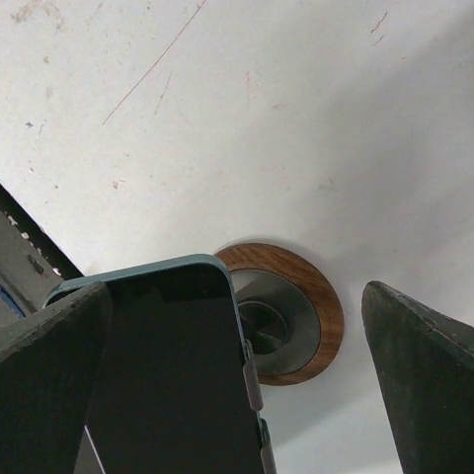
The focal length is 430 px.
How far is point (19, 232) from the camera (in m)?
0.29
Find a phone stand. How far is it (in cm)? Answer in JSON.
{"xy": [286, 298], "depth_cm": 23.4}
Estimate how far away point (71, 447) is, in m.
0.12
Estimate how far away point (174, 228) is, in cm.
25.4
